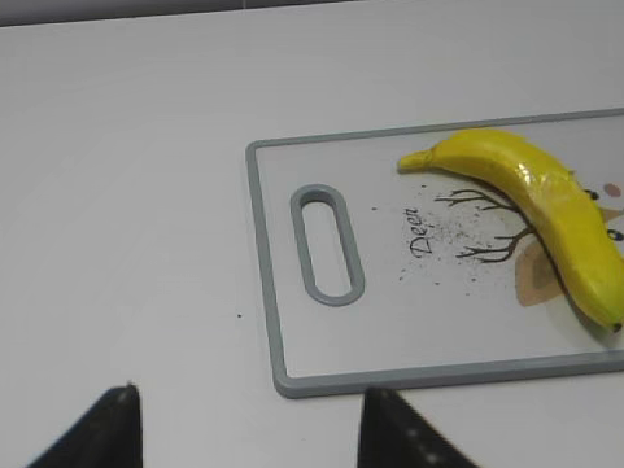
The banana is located 38.7 cm from the end effector's fingertips.
